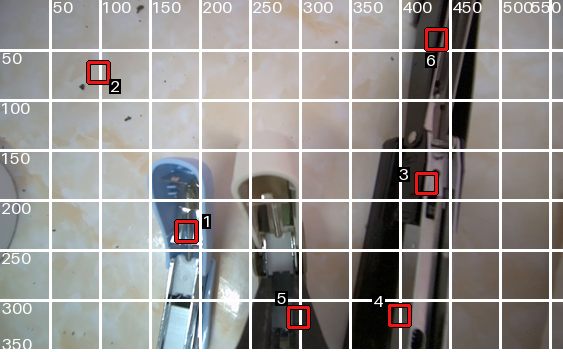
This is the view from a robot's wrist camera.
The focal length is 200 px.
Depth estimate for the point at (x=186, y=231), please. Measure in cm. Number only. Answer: 10.3
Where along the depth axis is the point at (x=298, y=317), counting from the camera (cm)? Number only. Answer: 6.9
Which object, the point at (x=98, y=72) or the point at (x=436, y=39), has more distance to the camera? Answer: point at (x=98, y=72)
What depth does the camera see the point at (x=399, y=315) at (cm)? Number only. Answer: 9.1
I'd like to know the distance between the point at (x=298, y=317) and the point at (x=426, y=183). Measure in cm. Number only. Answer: 7.9
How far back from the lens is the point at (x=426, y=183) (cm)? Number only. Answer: 9.2
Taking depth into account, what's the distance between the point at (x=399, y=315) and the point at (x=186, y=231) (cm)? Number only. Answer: 11.0
